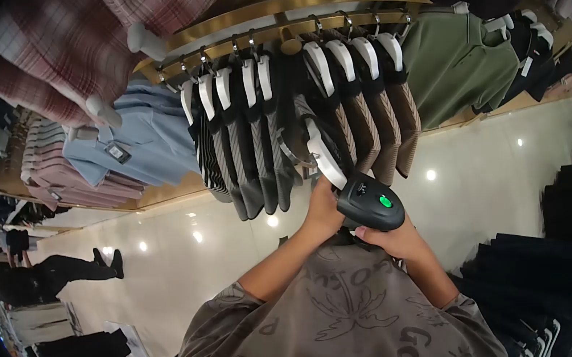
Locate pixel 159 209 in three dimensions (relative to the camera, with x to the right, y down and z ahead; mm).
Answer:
(-1010, 253, 1562)

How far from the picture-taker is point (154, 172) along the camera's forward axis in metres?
0.892

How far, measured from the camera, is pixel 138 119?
45.3 cm

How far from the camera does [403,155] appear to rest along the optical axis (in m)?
0.599

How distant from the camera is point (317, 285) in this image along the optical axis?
31.4 cm

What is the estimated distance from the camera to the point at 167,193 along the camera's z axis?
1.515 m

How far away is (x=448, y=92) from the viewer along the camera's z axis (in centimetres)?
63.7

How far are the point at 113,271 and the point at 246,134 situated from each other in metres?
2.255

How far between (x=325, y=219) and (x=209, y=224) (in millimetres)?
1495

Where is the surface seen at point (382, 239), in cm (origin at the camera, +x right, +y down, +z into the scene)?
(13.3, 8.7, 28.1)

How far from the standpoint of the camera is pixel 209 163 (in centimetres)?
55.2

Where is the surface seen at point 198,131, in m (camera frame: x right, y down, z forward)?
(-0.220, -0.116, 0.517)

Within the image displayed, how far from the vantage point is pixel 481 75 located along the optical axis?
18.48 inches

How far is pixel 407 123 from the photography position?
521 mm

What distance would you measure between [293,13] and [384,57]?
1.138 ft
